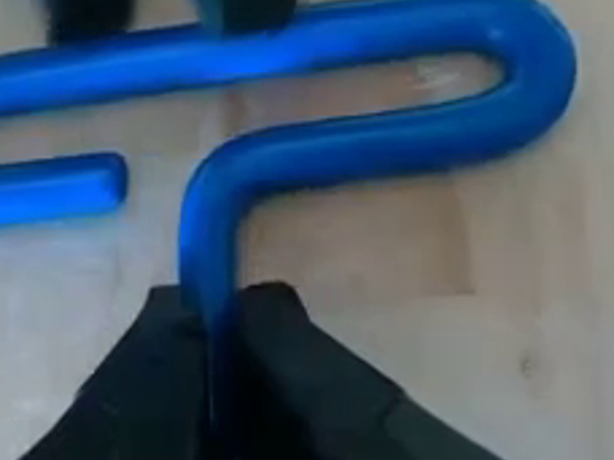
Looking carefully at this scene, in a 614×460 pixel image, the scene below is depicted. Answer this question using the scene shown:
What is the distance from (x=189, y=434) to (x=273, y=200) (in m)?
0.06

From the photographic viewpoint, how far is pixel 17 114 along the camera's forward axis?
0.421ft

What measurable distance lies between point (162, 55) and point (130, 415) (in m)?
0.07

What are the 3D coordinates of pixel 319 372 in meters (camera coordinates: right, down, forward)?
(0.001, 0.013, 0.082)

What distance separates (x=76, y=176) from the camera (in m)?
0.12

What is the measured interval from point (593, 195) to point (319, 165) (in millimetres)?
34

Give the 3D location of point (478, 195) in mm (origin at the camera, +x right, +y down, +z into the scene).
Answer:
(21, -5, 118)

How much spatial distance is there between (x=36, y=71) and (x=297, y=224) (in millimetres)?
45

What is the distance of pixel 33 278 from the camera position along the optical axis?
0.384 feet

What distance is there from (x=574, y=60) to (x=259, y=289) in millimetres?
53

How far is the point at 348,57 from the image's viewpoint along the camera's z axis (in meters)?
0.13

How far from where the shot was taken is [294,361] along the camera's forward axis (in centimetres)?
8.4

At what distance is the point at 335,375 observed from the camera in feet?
0.27

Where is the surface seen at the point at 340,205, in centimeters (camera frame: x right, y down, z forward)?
(0.4, -0.3, 11.9)

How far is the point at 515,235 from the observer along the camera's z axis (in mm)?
116

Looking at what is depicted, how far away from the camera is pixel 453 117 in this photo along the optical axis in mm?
118

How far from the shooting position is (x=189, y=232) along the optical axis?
0.374ft

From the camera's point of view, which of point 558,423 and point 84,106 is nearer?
point 558,423
